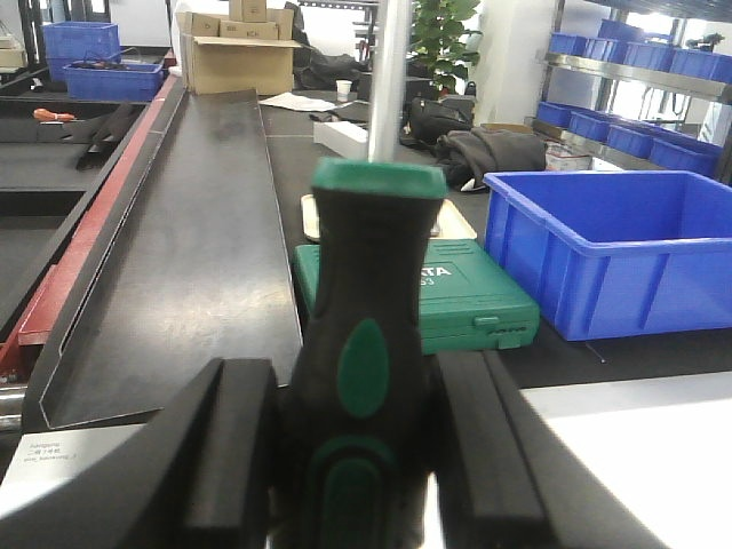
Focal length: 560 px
<question>Which object has the greater depth, the point at (x=544, y=343) or the point at (x=484, y=165)?</question>
<answer>The point at (x=484, y=165).</answer>
<question>Which object has the greater depth, the point at (x=468, y=500) or the point at (x=295, y=178)?</question>
<answer>The point at (x=295, y=178).</answer>
<question>Which object has the greater depth, the point at (x=227, y=81) or the point at (x=538, y=157)?</question>
<answer>The point at (x=227, y=81).</answer>
<question>I'd like to know the distance between the point at (x=208, y=40) and the point at (x=227, y=81).</question>
<answer>Approx. 22 centimeters.</answer>
<question>The point at (x=208, y=40) is how far from the camera?</question>
<answer>Approx. 232 centimeters.</answer>
<question>Kindly provide the distance between the point at (x=544, y=343) and the point at (x=538, y=157).</question>
<answer>Approx. 81 centimeters.</answer>
